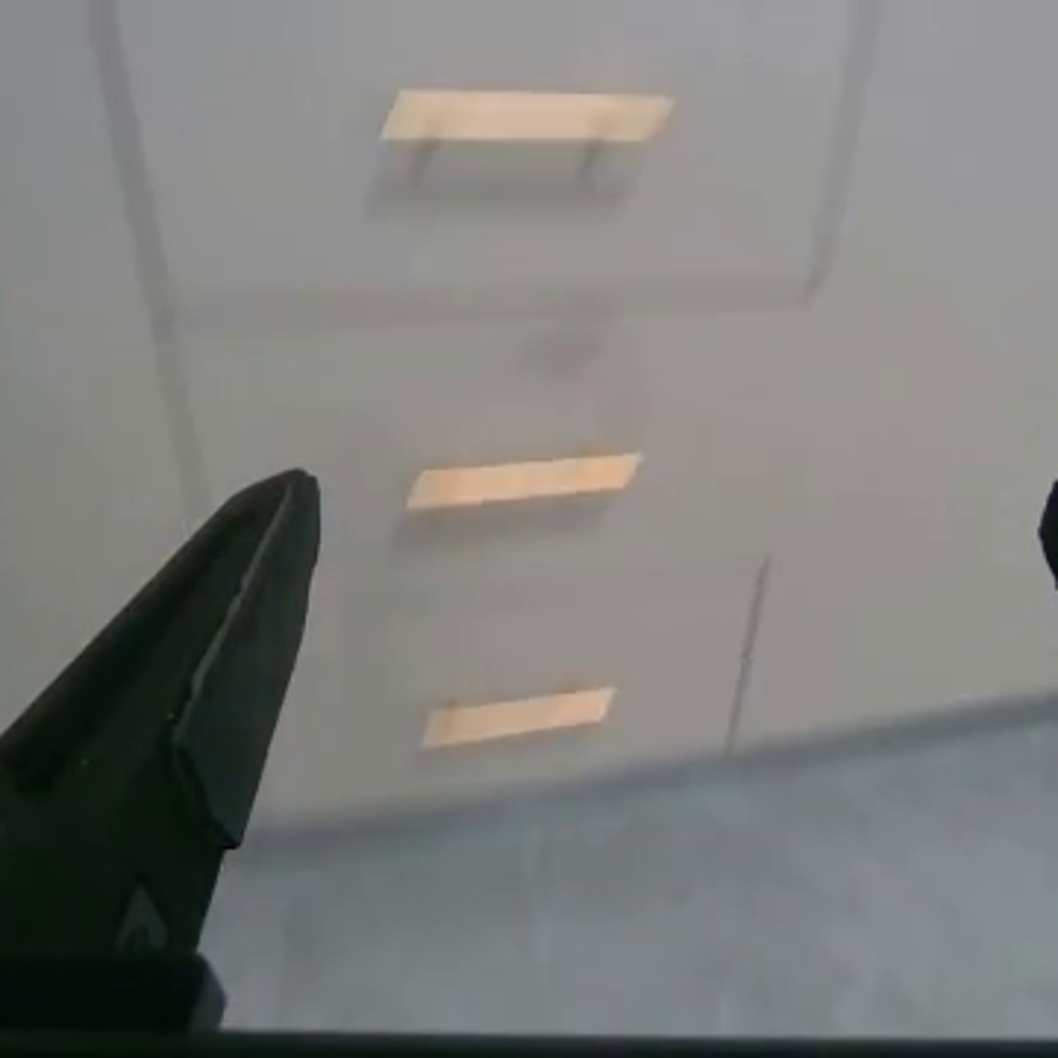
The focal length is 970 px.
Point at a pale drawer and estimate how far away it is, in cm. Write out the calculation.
Position in the image: (324, 216)
Opposite edges: (148, 158), (830, 158)
Span in pixels = 830 − 148 = 682 px
Actual span ≈ 37.3 cm
Depth = focal length × actual span / span in pixels = 970 × 37.3 / 682 = 53.1 cm
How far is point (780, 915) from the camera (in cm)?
84.3
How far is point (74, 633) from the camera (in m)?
0.590
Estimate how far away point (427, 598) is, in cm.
65.7
